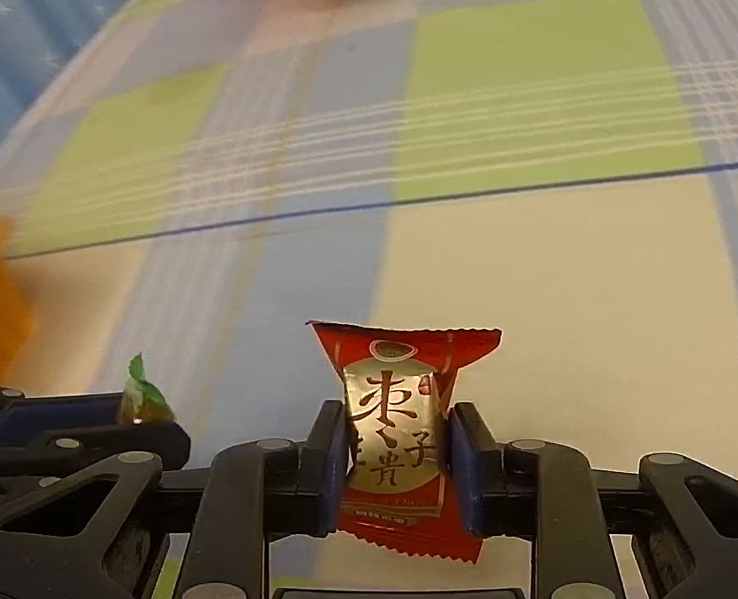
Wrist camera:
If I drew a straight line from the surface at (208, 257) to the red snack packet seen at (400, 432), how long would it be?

around 21.5 cm

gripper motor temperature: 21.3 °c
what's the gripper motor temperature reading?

21.3 °c

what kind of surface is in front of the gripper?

it's a fabric-looking surface with a checked pattern in blue, green and cream.

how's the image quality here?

it's lit well enough to see everything, but the picture is a bit soft and grainy.

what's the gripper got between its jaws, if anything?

it's holding a red and gold wrapped packet with chinese characters on it.

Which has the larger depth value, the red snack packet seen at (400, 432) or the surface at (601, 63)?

the surface at (601, 63)

